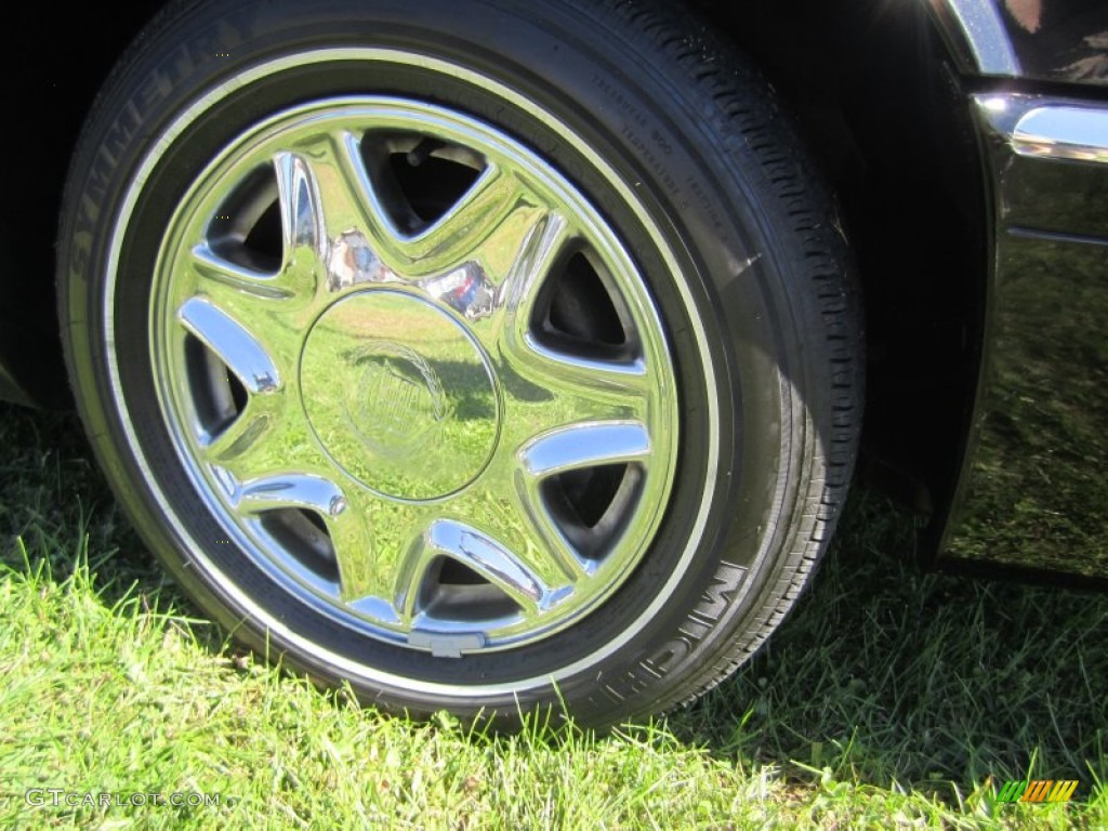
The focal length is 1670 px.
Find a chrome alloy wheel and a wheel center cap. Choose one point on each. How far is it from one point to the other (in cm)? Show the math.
Chrome alloy wheel: pixel (412, 372), depth ≈ 122.4 cm
Wheel center cap: pixel (400, 396), depth ≈ 123.5 cm
Offset in the image plane ≈ 2.0 cm
Depth offset = 123.5 − 122.4 = 1.1 cm
Distance = √(offset in the image plane² + depth offset²) = √(2.0² + 1.1²) = 2.3 cm
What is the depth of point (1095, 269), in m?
1.033
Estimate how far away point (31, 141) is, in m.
1.275
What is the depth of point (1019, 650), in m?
1.376
